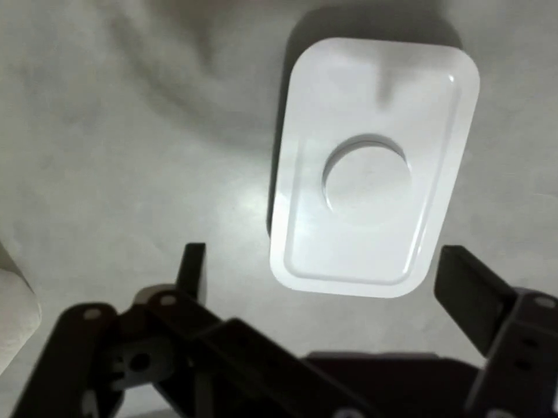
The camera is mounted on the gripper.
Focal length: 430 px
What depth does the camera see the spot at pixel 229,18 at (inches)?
10.3 in
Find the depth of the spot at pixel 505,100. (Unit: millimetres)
285 mm
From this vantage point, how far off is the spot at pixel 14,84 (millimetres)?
269 mm
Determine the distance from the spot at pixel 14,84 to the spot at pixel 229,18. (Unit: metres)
0.148 m
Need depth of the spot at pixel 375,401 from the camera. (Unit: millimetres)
84 mm
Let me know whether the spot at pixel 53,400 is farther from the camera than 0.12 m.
No
